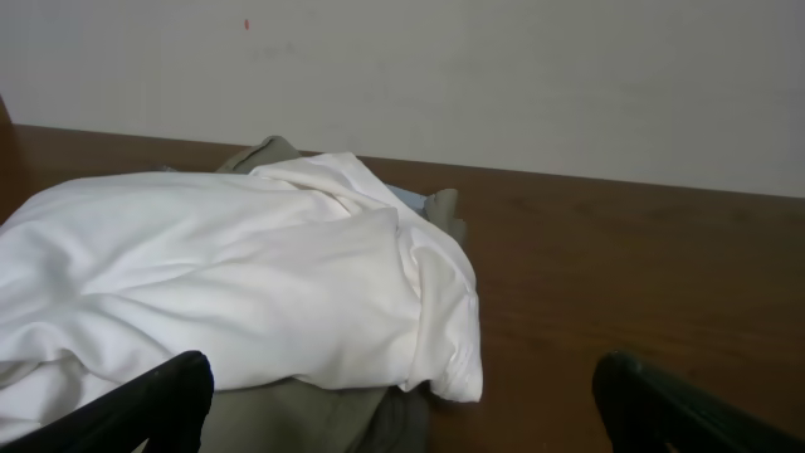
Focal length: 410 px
The side offset from the fingertips to the white garment located at (274, 269) works out to three inches left.
The remaining forward travel before the fingers are even with the white garment located at (274, 269) is four inches.
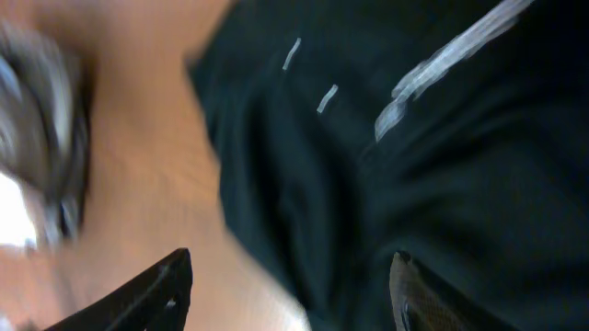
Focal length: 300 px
The side offset from the fingertips to the black garment located at (461, 193) works out to four inches right.
The remaining forward travel before the fingers are even with the black garment located at (461, 193) is three inches.
